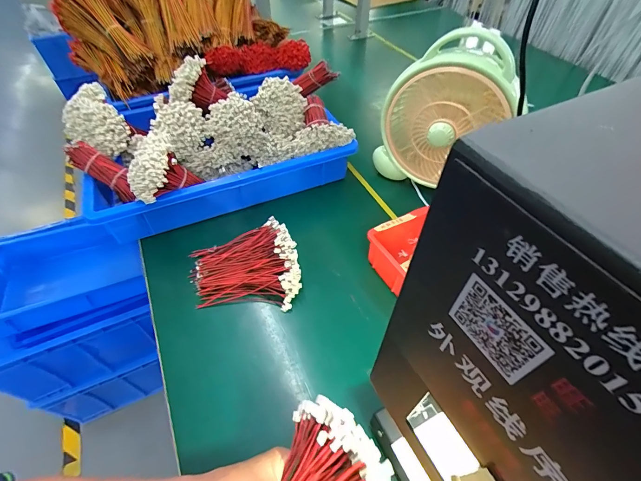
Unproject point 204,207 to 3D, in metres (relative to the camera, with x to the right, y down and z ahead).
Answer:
(-0.183, -0.053, 0.524)

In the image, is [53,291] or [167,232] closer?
[167,232]

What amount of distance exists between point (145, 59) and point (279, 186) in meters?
0.392

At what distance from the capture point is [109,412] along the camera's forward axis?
3.357 feet

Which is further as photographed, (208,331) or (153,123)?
(153,123)

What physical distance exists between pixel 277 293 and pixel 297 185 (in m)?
0.221

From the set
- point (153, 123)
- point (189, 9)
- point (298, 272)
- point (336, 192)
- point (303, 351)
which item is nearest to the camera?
point (303, 351)

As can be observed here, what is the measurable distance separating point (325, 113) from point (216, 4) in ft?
1.378

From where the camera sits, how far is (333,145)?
0.584 metres

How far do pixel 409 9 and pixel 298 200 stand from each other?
1.282m

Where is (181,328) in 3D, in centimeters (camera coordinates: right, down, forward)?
(-18.0, 11.4, 43.1)

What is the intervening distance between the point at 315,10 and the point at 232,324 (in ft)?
5.059

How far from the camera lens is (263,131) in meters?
0.569

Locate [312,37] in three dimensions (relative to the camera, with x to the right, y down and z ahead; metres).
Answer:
(-0.031, -0.770, 1.258)

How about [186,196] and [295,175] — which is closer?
[186,196]

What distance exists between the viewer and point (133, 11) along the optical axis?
67.0 cm

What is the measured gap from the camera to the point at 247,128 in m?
0.533

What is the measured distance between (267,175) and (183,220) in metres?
0.152

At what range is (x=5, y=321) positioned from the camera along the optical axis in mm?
668

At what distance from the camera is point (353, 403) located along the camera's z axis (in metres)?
0.370

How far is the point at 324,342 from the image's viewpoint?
433 millimetres

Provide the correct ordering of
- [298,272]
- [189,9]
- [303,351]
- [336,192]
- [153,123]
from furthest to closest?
[189,9]
[336,192]
[153,123]
[298,272]
[303,351]

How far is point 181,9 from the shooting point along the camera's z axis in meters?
0.713
